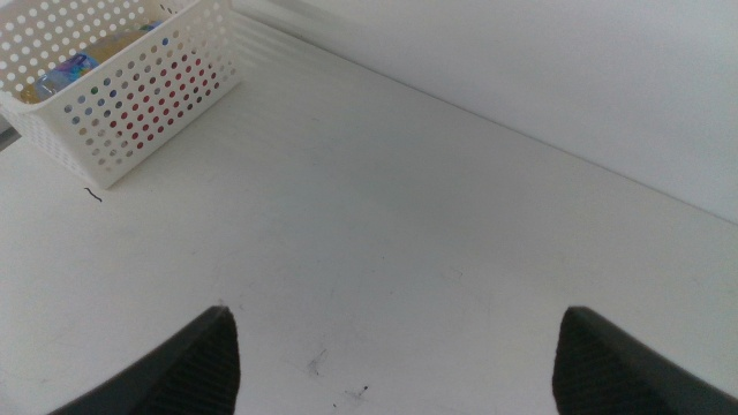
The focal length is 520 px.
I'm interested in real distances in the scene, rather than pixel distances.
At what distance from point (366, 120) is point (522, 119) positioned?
0.625ft

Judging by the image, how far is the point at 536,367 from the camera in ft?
1.528

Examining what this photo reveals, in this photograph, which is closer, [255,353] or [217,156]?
[255,353]

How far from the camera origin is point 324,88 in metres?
0.698

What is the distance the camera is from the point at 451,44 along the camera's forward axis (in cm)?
60.8

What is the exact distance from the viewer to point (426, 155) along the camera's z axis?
0.622 meters

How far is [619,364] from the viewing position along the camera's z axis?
9.1cm

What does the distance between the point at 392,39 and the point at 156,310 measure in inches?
16.54

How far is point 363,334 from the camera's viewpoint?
1.595ft

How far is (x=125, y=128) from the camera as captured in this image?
1.827 ft

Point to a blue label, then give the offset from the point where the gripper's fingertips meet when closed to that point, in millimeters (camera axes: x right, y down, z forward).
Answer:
(68, 72), offset (-363, -200, 517)

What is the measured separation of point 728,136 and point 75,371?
0.639m

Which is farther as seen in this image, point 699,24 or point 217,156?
point 217,156

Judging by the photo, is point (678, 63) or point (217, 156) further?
point (217, 156)

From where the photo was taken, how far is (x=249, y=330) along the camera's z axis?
0.490 m

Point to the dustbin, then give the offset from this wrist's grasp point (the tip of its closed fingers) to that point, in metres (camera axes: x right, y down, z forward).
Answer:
[174,115], offset (-0.228, -0.143, 0.497)

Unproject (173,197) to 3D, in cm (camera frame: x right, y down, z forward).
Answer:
(-21.1, -1.4, 58.6)

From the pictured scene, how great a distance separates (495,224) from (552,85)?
0.534 feet

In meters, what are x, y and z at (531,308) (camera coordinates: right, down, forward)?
(0.162, 0.094, 0.500)
